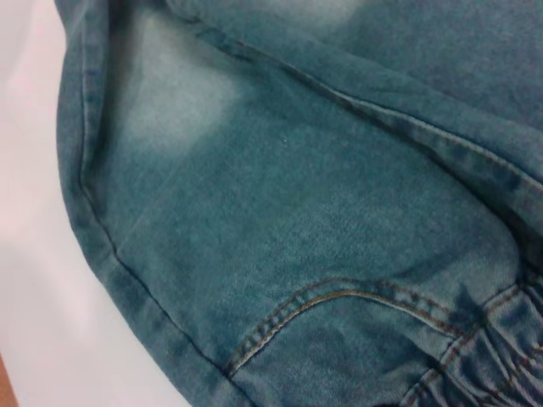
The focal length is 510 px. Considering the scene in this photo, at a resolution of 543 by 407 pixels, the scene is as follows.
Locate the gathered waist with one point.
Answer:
(501, 361)

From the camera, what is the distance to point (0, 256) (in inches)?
14.27

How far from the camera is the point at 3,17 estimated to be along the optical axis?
1.720 ft

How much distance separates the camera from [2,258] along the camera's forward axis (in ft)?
1.184
